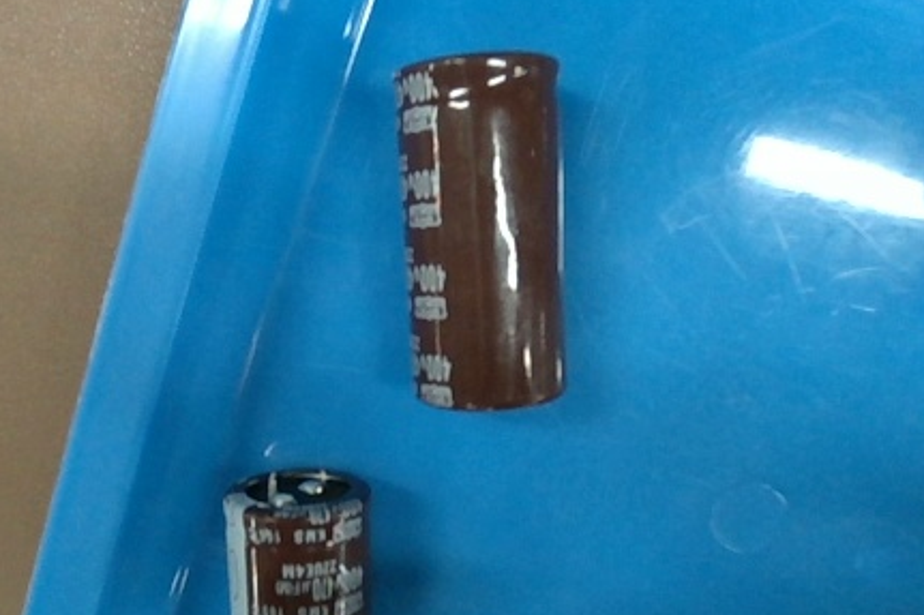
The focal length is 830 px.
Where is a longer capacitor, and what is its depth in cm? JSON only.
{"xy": [481, 232], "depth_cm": 14.3}
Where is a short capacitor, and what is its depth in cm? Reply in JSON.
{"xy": [301, 592], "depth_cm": 16.3}
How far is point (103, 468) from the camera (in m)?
0.159
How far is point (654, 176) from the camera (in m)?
0.165
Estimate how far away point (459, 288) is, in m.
0.146
